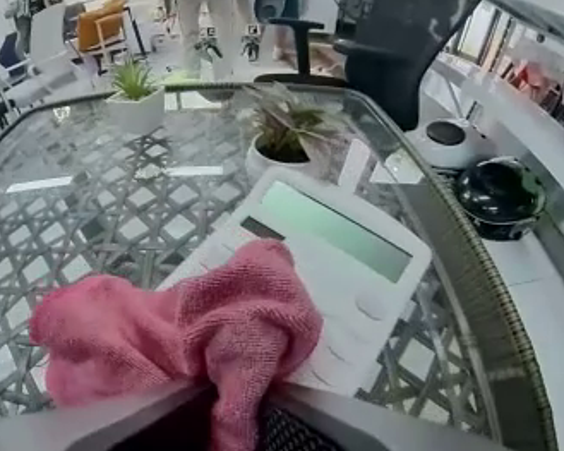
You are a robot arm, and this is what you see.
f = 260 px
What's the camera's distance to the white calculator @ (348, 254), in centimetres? 15.1
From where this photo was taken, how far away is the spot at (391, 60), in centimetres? 60.6
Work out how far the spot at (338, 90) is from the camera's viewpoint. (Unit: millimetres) 426
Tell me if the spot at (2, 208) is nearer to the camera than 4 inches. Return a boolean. false
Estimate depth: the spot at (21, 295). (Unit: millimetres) 135
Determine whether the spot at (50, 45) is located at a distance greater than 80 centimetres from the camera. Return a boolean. true
